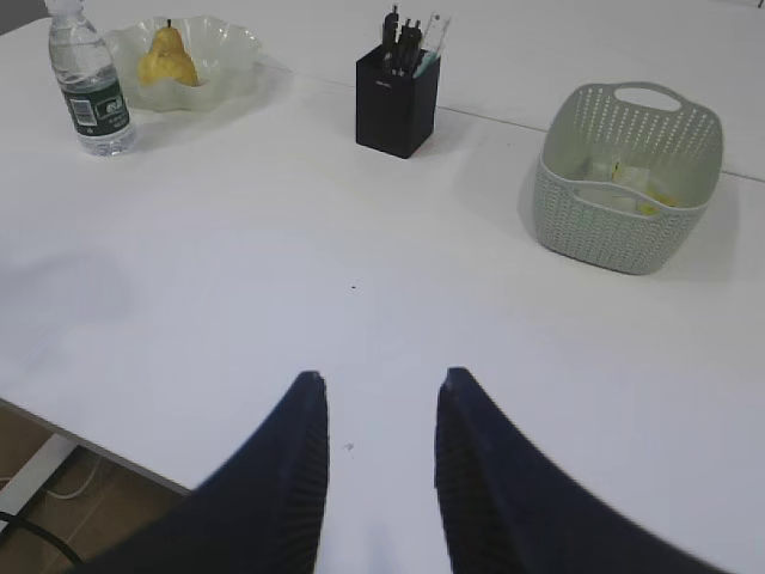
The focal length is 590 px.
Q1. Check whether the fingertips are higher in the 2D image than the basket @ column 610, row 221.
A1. No.

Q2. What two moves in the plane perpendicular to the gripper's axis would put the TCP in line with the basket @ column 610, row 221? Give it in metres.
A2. The gripper should go 0.209 metres right and 0.105 metres down.

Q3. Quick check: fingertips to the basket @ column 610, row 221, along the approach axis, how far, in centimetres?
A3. I'd say 37.8 centimetres.

